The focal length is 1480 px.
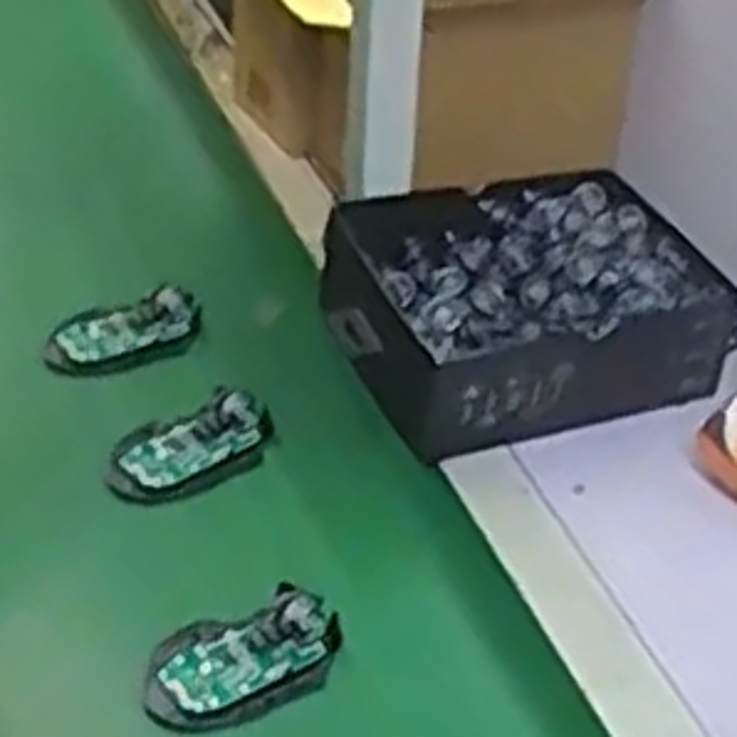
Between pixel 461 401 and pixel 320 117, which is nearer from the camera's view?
pixel 461 401

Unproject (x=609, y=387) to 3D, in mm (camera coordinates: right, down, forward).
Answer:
(161, 12, 988)

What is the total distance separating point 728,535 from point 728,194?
297mm

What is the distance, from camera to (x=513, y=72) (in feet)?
3.726

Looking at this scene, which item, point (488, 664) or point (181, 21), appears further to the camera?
point (181, 21)

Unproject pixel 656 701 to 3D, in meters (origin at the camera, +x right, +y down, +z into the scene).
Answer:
(0.159, 0.184, 0.815)

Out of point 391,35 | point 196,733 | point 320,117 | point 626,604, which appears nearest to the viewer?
point 196,733

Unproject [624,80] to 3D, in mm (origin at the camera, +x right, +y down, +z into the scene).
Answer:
(202, -227, 1173)

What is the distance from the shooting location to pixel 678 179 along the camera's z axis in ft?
3.796

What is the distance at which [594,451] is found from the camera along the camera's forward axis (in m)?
0.985

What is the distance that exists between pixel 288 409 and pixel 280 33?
37.0cm

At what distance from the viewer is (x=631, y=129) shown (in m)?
1.186

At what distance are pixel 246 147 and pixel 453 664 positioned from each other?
63.4cm

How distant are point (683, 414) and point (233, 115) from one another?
1.719 feet

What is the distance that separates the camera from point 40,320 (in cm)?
108.6

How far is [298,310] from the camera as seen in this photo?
110.3 cm

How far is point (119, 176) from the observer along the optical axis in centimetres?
127.6

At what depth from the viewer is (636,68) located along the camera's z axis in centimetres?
116.7

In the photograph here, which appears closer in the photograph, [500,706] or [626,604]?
[500,706]

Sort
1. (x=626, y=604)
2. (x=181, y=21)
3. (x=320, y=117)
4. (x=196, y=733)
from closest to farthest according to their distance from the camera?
(x=196, y=733) → (x=626, y=604) → (x=320, y=117) → (x=181, y=21)

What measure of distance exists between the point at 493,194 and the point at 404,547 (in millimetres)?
301

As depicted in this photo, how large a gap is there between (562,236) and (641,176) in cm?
16.5

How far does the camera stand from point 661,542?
36.45 inches
